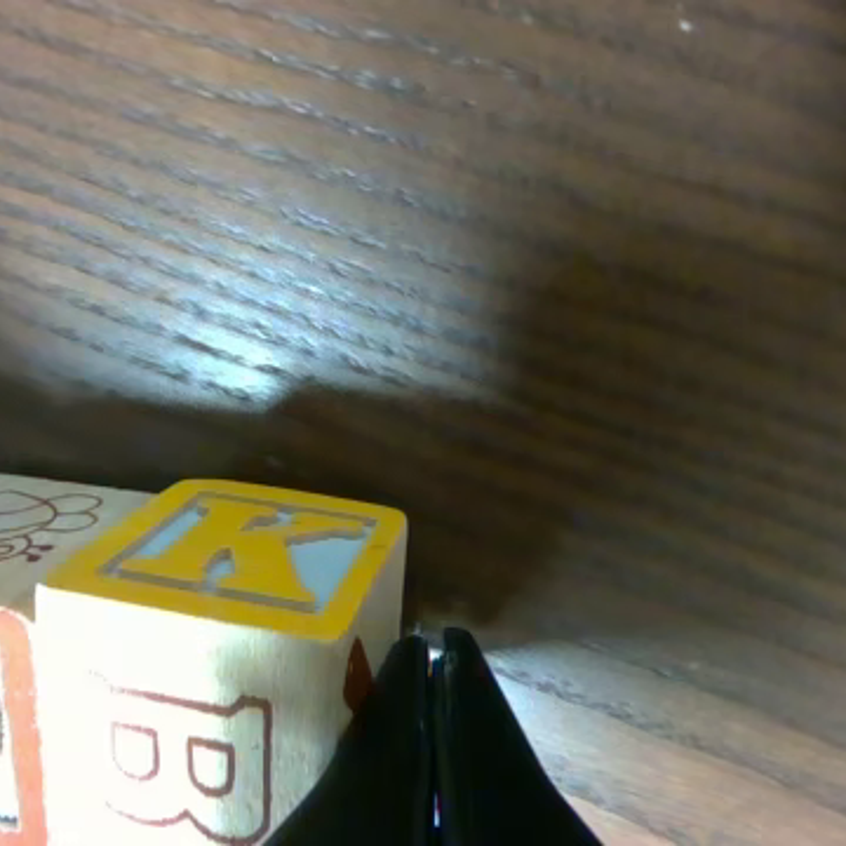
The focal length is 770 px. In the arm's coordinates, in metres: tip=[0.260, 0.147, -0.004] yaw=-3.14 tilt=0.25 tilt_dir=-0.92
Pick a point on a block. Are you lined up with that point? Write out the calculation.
Block: at (222, 612)
Going straight down, the gripper lands at: (427, 653)
Offset right in the picture ≈ -0.016 m
Offset up in the picture ≈ 0.021 m
Picture right, in the arm's axes = (cos(yaw), sin(yaw)) = (cos(-3.14), sin(-3.14)) = (-1.000, -0.002)
Picture up, in the arm's axes = (-sin(yaw), cos(yaw)) = (0.002, -1.000)
Move = offset right × picture right + offset up × picture up = -0.016 × (-1.000, -0.002) + 0.021 × (0.002, -1.000) = (0.016, -0.021) m
Target = tip + move = (0.260, 0.147) + (0.016, -0.021) = (0.276, 0.126) m
Length of the move = √(0.016² + (-0.021)²) = 0.026 m
Lined up (within 0.02 m)? 0.026 ≥ 0.02, so no
